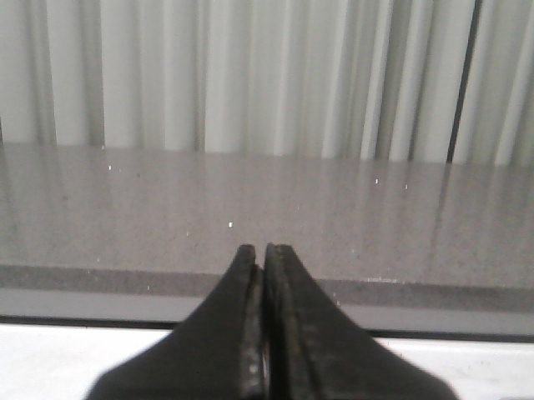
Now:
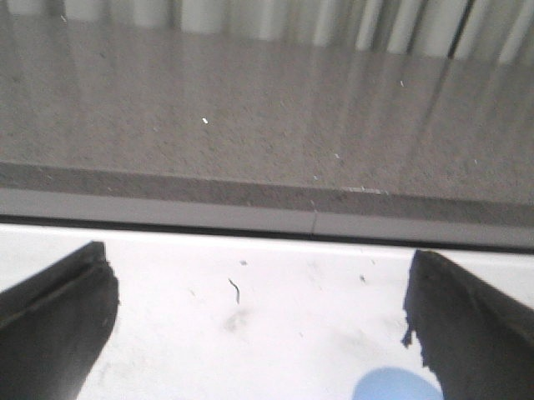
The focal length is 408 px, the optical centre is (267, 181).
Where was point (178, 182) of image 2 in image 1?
[210, 279]
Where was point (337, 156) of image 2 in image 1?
[353, 251]
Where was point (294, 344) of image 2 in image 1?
out of view
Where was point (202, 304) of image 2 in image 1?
hidden
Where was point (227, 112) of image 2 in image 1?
[250, 216]
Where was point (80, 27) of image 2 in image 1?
[118, 153]
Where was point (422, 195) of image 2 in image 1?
[437, 283]
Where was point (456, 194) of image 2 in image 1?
[470, 281]
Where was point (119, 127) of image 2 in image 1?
[155, 233]
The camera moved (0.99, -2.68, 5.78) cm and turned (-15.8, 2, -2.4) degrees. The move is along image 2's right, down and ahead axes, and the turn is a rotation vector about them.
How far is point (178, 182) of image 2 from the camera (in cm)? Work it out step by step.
In image 1: (210, 279)
Lens distortion: small
Without the rotation = (210, 279) rotated by (15.8, -2, 2.4) degrees = (195, 162)
Disparity in y = 162 - 182 = -20 px
Pixels from centre = 162 - 181 = -19 px
Depth = (focal length · move down - pixels from centre · move ahead) / disparity = (408 · (-2.68) - (-19) · 5.78) / (-20) = (-1093.44 - (-109.82)) / (-20) = -983.62 / (-20) = 49.2 cm
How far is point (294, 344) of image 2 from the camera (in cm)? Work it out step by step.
In image 1: out of view, so can't triangulate
Depth ≈ 42.2 cm
